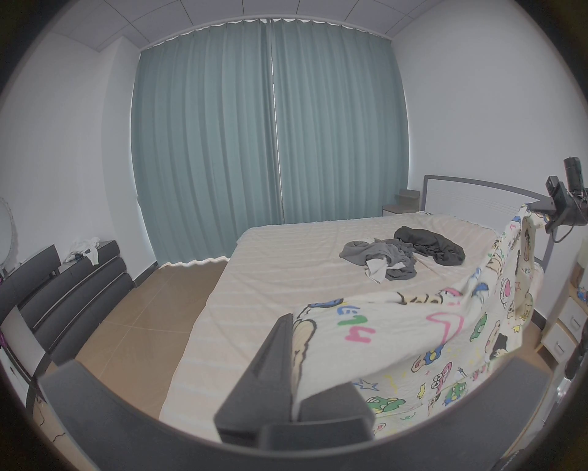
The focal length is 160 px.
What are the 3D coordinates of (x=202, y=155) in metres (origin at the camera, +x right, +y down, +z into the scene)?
(-0.919, -0.808, 1.362)

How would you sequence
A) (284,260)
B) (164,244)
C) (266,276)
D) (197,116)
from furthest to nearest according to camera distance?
(164,244)
(197,116)
(284,260)
(266,276)

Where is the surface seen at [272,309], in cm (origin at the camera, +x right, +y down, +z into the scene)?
(-7.2, 24.8, 50.4)

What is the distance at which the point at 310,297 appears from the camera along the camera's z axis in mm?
543

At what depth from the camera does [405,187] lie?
1799mm

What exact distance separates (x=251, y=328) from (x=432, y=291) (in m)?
0.670

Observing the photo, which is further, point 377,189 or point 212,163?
point 377,189

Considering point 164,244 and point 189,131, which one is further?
point 164,244

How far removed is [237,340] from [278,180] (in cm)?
143.2

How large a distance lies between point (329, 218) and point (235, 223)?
1032 millimetres

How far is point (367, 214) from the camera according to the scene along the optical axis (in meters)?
1.830

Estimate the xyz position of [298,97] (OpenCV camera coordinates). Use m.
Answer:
(0.053, -1.389, 1.284)

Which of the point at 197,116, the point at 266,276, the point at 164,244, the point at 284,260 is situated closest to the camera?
the point at 266,276

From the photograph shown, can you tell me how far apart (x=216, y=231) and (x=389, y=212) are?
205.4cm

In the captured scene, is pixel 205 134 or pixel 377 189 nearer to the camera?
pixel 205 134

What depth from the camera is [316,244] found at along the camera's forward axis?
0.986 meters

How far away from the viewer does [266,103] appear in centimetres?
127.1

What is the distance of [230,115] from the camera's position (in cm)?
126.0

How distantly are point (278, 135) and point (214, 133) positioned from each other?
25.34 inches

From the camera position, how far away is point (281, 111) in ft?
4.321

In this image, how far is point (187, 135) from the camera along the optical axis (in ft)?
4.124

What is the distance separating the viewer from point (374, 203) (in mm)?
1795

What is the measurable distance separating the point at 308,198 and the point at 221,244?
3.593 feet
